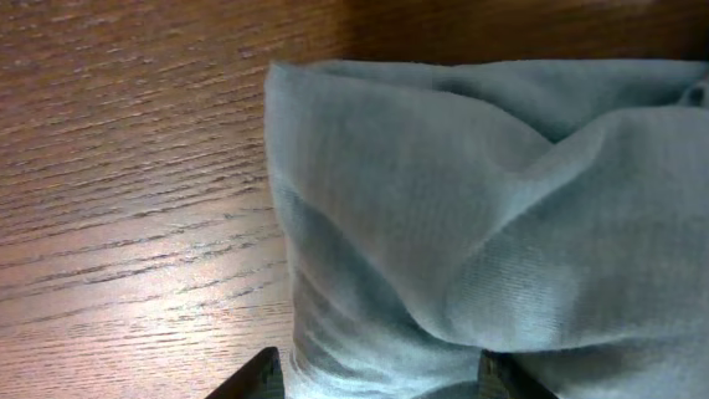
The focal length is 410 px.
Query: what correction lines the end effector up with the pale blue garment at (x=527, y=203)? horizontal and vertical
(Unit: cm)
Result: 2.8 cm right; 4.2 cm up
